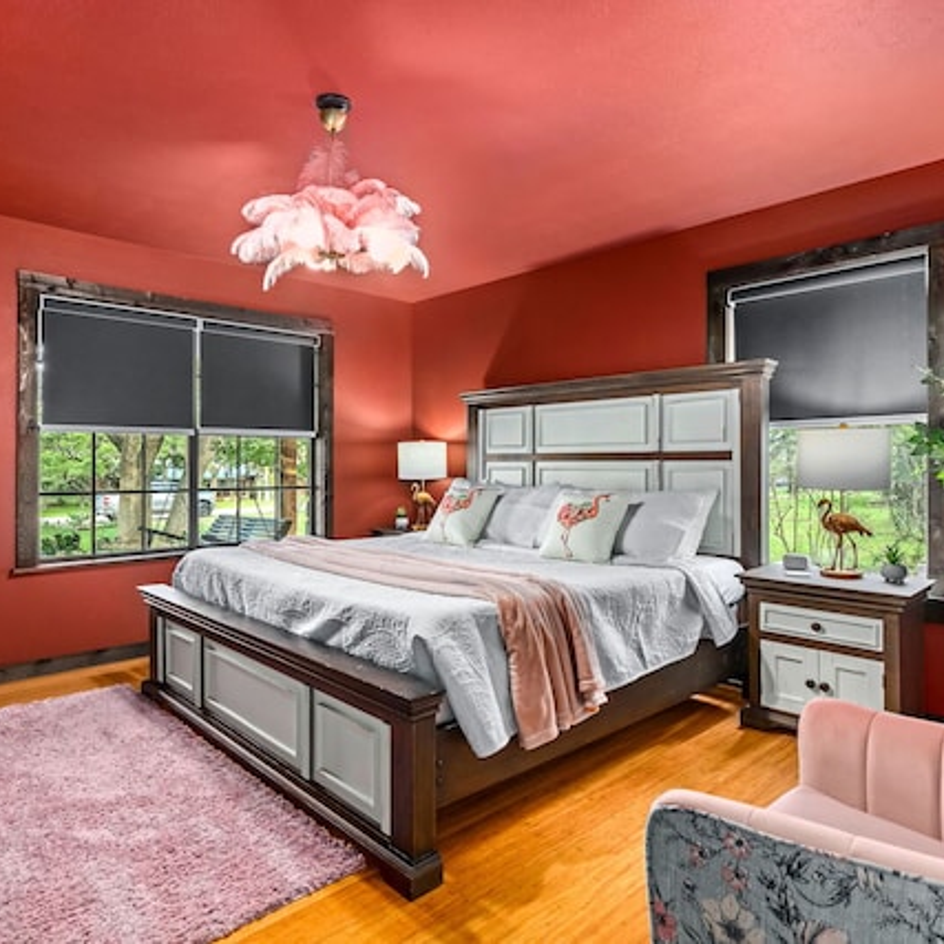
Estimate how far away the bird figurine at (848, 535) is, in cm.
327.1
